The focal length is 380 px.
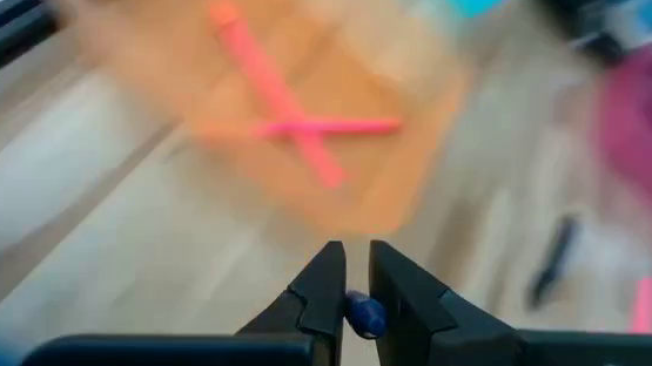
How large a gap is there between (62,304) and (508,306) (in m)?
0.35

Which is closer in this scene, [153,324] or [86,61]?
[153,324]

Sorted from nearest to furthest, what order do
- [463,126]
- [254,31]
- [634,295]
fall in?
[254,31] → [463,126] → [634,295]

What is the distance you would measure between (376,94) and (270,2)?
127mm

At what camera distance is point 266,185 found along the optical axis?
0.29 m

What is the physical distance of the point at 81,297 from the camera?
21.4 cm

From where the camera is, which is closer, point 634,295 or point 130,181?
point 130,181

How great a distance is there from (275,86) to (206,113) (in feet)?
0.22

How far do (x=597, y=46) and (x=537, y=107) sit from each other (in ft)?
0.70

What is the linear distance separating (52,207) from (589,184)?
0.56 meters

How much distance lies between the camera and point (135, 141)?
0.843 feet

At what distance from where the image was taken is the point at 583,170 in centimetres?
48.8

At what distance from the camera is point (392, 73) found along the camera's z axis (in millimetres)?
387

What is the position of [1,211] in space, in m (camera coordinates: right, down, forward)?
(-0.183, 0.016, 0.212)

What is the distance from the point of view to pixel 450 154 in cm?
38.9

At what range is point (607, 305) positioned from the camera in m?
0.42

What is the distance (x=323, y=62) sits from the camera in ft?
1.16

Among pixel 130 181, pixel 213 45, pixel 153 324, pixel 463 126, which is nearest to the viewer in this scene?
pixel 153 324

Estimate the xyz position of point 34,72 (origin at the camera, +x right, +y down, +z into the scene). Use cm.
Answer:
(-18.7, -7.1, 24.4)

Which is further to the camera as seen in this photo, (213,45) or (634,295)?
(634,295)

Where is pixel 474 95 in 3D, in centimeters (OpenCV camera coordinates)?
(17.0, -10.0, 43.8)

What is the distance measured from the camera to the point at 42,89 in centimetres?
24.2

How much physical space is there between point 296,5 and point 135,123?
0.19 metres
